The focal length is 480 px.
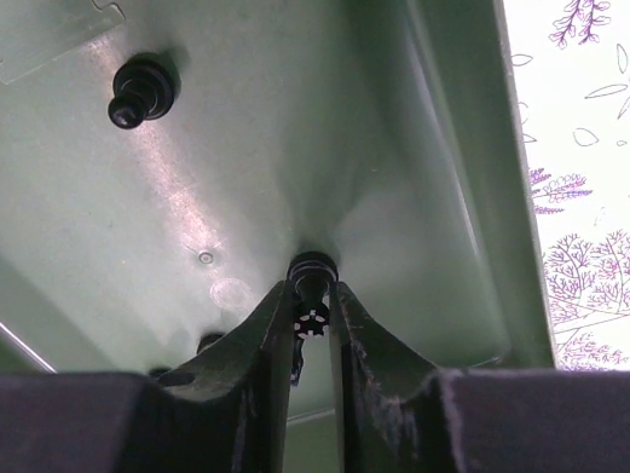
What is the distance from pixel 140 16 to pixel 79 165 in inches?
1.92

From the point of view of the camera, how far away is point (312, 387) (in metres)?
0.201

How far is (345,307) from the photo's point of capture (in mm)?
119

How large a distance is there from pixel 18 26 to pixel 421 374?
12.7 cm

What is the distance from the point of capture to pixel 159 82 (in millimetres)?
122

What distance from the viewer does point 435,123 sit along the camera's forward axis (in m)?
0.136

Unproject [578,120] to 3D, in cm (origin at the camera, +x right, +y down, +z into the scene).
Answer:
(7.8, -3.4, 13.8)

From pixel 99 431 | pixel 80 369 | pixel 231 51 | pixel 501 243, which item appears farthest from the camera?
pixel 80 369

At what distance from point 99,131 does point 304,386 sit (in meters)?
0.127

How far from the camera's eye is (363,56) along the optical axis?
125 millimetres

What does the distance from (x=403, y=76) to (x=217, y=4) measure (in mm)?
52

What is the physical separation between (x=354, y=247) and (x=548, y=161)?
6.6 centimetres

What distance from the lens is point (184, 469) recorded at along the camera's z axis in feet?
0.152

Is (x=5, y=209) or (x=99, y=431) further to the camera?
(x=5, y=209)

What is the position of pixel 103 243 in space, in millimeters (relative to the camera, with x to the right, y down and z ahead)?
(-70, 2, 157)

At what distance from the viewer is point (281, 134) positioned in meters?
0.137

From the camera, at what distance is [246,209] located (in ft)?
0.495

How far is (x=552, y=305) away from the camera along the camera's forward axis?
18.0 cm

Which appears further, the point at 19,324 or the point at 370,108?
the point at 19,324

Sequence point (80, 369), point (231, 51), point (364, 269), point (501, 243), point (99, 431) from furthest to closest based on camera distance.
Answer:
point (80, 369), point (364, 269), point (501, 243), point (231, 51), point (99, 431)

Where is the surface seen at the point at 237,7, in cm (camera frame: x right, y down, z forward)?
(-1.9, -5.7, 11.8)

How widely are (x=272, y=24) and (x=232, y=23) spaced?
1.0 cm
